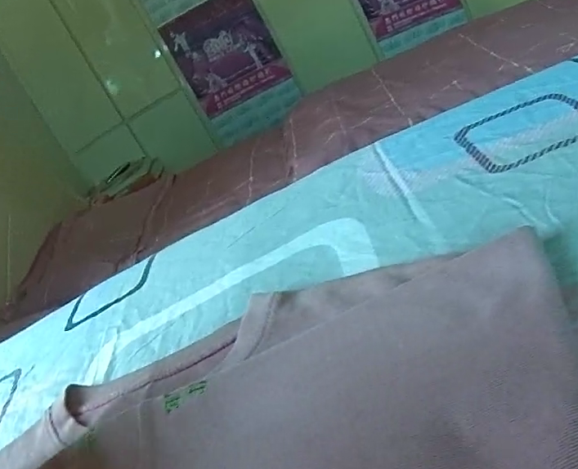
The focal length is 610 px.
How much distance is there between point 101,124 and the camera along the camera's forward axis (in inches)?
101.20

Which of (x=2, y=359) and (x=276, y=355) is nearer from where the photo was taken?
(x=276, y=355)

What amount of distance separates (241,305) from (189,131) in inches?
88.36

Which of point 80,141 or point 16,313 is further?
point 80,141

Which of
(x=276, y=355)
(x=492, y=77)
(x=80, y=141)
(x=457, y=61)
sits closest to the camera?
(x=276, y=355)

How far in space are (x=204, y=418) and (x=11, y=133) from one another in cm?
221.9

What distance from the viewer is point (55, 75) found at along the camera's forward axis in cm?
245.7

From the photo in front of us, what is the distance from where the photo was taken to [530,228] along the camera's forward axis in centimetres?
33.0

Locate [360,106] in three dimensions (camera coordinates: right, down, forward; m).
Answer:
(0.177, -0.339, 1.575)

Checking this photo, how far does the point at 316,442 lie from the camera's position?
27.9 centimetres

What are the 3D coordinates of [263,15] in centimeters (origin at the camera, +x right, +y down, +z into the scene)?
(-12.6, -90.5, 240.1)

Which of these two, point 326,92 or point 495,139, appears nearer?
point 495,139

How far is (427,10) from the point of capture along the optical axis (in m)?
2.388

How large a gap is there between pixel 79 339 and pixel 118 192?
1959 mm

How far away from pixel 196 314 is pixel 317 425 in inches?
8.01

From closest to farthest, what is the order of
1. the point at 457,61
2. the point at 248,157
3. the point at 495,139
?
the point at 495,139 < the point at 457,61 < the point at 248,157

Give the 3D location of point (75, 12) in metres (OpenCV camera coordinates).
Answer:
(-0.907, -0.955, 2.344)

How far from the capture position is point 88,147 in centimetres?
260.9

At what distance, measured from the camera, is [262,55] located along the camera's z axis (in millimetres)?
2466

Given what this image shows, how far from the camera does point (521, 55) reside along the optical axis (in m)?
1.351

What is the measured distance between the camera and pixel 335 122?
155.3 cm

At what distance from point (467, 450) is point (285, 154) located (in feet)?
4.847

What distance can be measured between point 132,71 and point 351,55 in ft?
2.995
